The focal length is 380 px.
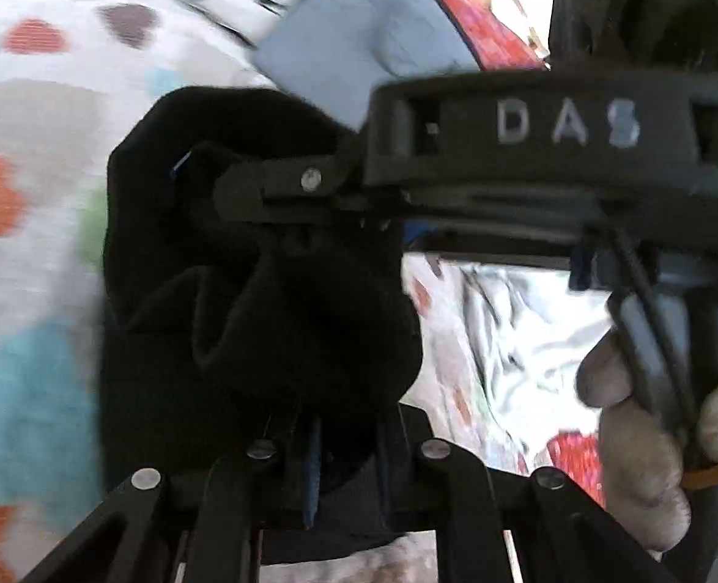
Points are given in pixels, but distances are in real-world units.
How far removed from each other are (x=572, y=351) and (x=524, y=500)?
668 mm

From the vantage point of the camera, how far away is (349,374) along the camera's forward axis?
0.104m

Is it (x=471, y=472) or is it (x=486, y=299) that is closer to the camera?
(x=471, y=472)

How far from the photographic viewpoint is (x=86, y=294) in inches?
6.07

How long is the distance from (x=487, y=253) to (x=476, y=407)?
46.8cm

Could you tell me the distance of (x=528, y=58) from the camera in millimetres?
536

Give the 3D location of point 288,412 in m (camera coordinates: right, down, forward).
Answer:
(-0.020, 0.035, 0.104)

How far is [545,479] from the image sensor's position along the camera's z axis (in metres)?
0.070

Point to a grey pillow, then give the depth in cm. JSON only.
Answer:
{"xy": [350, 37], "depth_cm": 43.3}

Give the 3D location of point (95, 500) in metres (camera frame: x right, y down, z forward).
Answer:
(-0.112, 0.092, 0.114)

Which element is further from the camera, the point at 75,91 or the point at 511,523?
the point at 75,91

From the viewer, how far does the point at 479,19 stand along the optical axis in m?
0.479

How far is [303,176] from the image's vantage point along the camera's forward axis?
0.071 metres

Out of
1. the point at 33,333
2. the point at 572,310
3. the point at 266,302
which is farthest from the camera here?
the point at 572,310

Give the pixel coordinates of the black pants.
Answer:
[228, 306]

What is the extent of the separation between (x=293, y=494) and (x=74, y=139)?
0.816 ft

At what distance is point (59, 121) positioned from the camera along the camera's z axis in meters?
0.171

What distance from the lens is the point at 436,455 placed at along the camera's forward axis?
0.262 ft
